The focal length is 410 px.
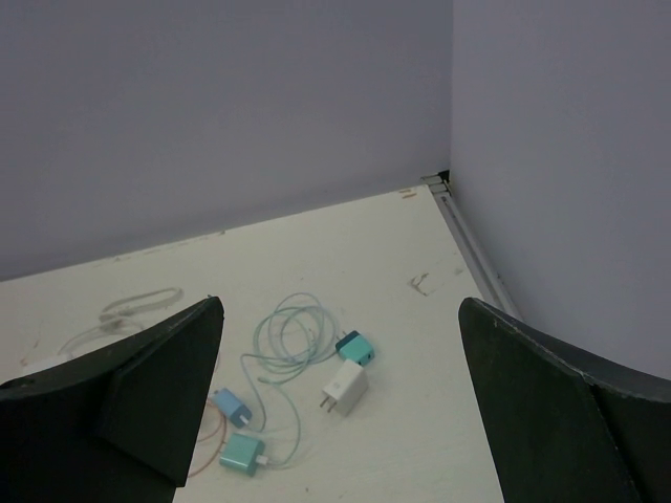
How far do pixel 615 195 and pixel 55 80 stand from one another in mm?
805

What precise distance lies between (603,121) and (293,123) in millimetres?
532

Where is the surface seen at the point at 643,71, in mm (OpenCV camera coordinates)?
(240, -149, 327)

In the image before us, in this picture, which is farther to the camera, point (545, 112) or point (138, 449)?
point (545, 112)

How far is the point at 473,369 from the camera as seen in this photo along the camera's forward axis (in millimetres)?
134

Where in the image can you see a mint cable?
[288, 330]

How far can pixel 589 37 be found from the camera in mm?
375

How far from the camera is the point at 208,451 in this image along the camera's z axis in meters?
0.559

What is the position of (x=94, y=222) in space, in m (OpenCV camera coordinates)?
(-0.522, -0.074, 0.856)

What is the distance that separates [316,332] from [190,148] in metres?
0.424

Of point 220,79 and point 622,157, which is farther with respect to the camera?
point 220,79

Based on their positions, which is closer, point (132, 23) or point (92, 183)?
point (132, 23)

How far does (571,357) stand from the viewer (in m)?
0.088

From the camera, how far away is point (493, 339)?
0.379 ft

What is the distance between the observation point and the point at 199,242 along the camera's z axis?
862 mm

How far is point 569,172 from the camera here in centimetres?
45.1

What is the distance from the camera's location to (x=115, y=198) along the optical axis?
823 millimetres

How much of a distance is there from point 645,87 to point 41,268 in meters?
1.101
